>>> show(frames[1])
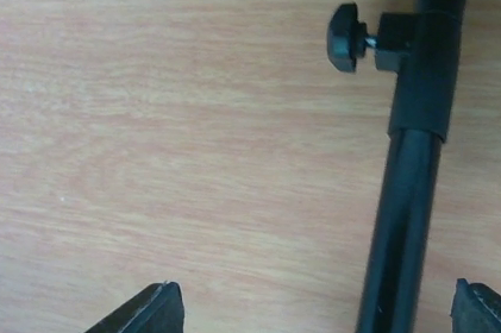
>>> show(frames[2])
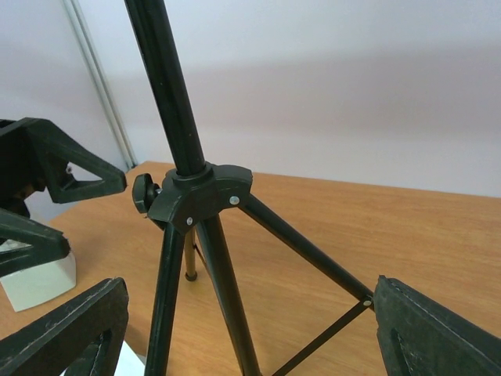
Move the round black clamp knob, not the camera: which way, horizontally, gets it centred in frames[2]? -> right
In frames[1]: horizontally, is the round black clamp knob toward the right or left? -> right
